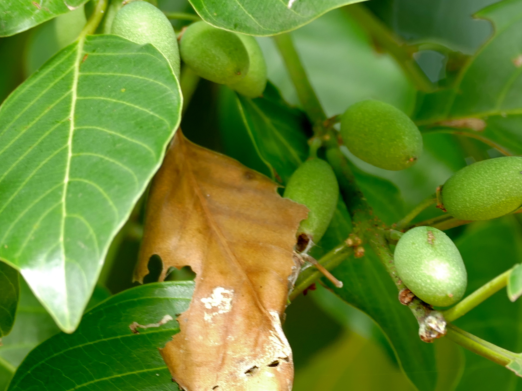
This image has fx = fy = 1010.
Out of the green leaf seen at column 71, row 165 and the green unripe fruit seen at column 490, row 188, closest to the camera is the green leaf.
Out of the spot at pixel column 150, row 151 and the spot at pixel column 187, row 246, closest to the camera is the spot at pixel column 150, row 151.
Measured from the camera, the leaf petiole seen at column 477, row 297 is 29.5cm away.
